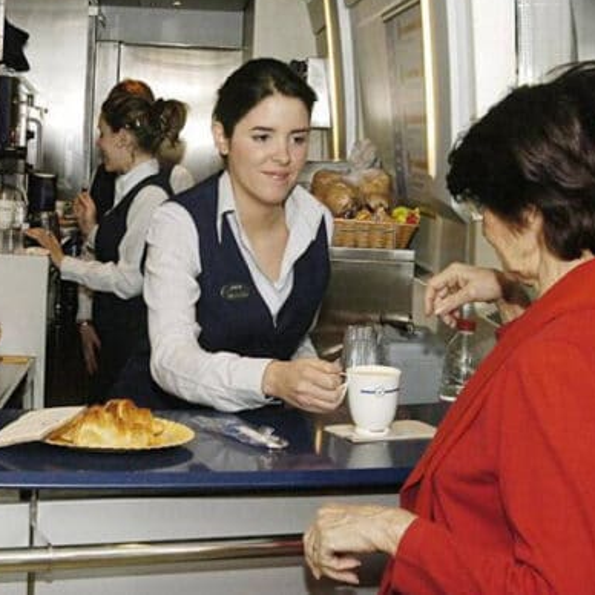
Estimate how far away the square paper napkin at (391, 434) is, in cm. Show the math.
Endpoints: (324, 431), (435, 427)
Actual size ≈ 23.3 cm
Apparent size = sqrt((435 - 324)^2 + (431 - 427)^2) = 111 px
Focal length ≈ 1300 px
Depth = focal length * actual size / apparent size = 1300 * 23.3 / 111 = 272.9 cm
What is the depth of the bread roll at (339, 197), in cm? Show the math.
Endpoints: (326, 185), (353, 216)
Actual size ≈ 15.1 cm
Apparent size = sqrt((353 - 326)^2 + (216 - 185)^2) = 41 px
Depth = focal length * actual size / apparent size = 1300 * 15.1 / 41 = 478.8 cm
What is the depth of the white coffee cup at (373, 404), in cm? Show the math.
Endpoints: (373, 364), (373, 436)
Actual size ≈ 14.3 cm
Apparent size = 436 - 364 = 72 px
Depth = focal length * actual size / apparent size = 1300 * 14.3 / 72 = 258.2 cm
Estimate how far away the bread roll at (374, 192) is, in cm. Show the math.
Endpoints: (374, 168), (374, 211)
Actual size ≈ 16.4 cm
Apparent size = 211 - 168 = 43 px
Depth = focal length * actual size / apparent size = 1300 * 16.4 / 43 = 495.8 cm
